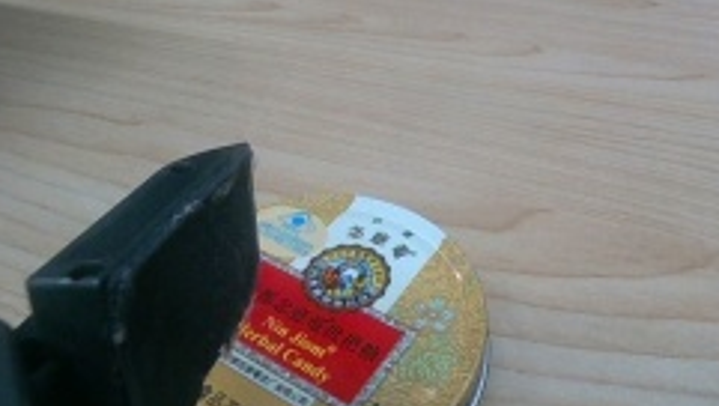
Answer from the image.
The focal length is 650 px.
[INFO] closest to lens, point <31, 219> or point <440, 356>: Point <440, 356>
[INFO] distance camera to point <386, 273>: 141 mm
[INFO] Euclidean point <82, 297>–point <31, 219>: 146 mm
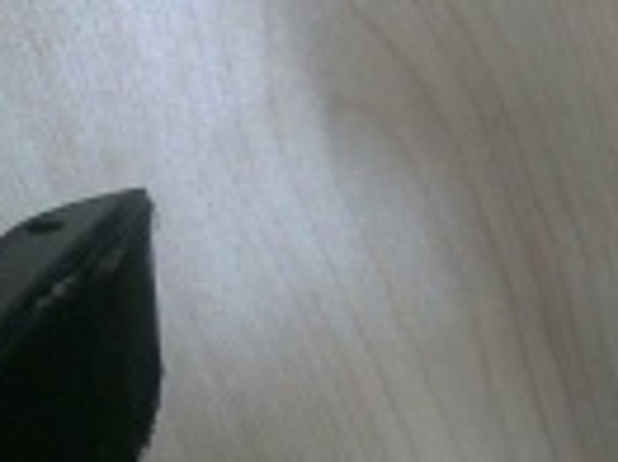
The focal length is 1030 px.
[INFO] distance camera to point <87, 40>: 159 mm
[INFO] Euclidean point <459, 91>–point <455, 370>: 45 mm
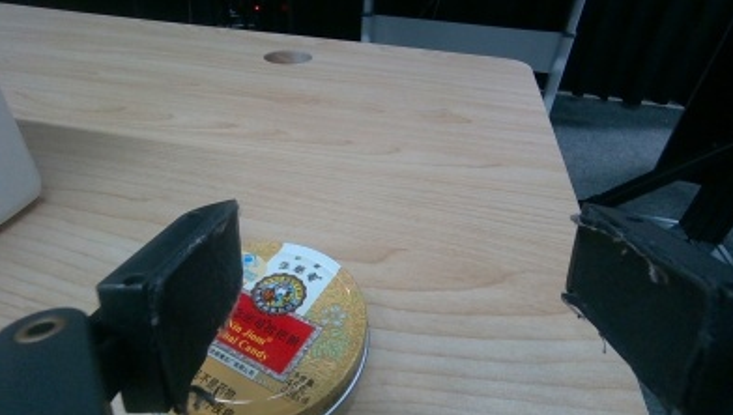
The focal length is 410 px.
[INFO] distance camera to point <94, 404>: 46 mm
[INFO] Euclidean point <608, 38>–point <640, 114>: 352 mm
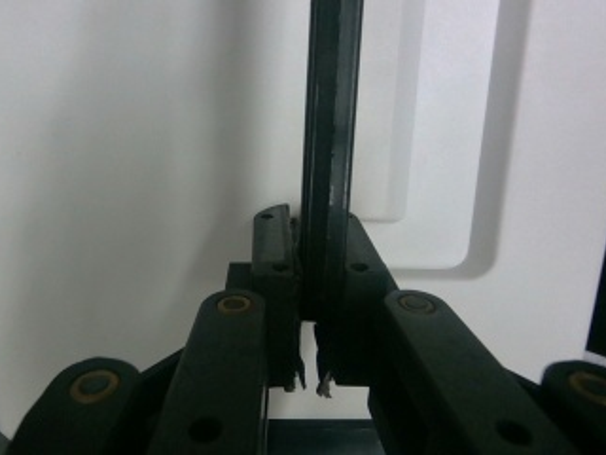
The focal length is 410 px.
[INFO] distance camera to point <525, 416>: 55 mm
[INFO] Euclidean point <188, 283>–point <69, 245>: 50 mm
